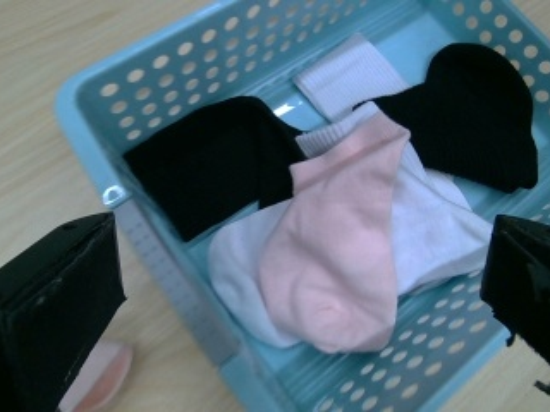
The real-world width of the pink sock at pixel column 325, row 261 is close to 6 cm.
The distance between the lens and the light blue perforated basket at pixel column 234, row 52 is 23 cm.
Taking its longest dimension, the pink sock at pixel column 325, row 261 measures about 12 cm.
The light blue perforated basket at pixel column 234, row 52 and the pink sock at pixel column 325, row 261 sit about 14 cm from each other.
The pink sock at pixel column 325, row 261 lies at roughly 21 cm from the camera.
